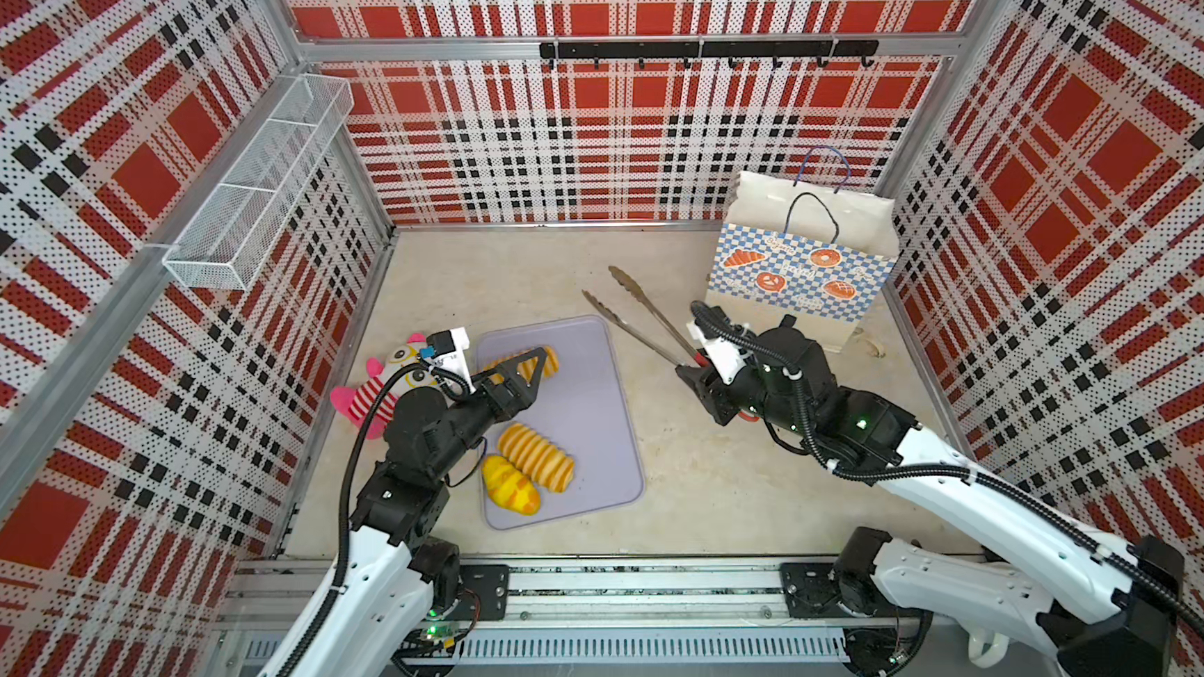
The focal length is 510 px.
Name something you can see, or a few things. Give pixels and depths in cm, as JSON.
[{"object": "aluminium base rail", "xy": [567, 618], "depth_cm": 73.9}, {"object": "white wire mesh basket", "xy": [225, 245], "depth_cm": 69.2}]
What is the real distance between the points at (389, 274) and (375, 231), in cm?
14.8
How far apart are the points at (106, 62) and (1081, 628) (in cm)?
111.6
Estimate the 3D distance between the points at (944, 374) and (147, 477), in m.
1.29
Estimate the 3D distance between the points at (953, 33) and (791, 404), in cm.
79.7
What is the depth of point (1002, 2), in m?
0.84
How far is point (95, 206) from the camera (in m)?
0.57
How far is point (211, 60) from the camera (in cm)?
73.8
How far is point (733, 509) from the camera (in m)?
0.82
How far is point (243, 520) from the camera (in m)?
0.78
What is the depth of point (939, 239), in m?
1.02
